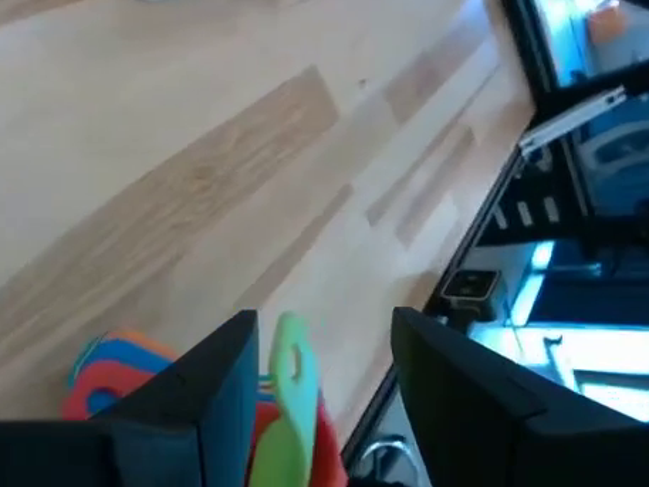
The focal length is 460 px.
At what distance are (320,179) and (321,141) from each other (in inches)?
1.17

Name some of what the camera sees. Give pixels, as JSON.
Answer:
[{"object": "green handle", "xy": [290, 361]}]

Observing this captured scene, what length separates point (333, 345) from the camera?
34.4 centimetres

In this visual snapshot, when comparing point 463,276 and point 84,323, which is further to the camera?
point 463,276

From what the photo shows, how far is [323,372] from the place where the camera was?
332 millimetres

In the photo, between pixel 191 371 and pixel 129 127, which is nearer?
pixel 191 371

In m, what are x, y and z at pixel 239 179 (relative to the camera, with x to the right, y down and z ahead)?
(-0.053, -0.039, 0.280)

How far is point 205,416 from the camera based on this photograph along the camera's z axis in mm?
59

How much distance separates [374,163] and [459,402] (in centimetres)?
34.3

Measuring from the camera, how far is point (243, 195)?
0.282 metres

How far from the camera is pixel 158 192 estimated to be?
9.17 inches

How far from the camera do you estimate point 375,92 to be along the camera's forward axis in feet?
1.353

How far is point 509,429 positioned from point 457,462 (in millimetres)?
18

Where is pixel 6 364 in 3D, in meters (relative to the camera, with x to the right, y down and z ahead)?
(-0.127, 0.048, 0.171)

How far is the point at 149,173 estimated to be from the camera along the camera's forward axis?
0.753 ft

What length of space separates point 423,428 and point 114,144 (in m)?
0.193

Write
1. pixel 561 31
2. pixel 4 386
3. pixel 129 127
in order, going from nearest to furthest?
1. pixel 4 386
2. pixel 129 127
3. pixel 561 31

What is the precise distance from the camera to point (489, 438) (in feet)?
0.220
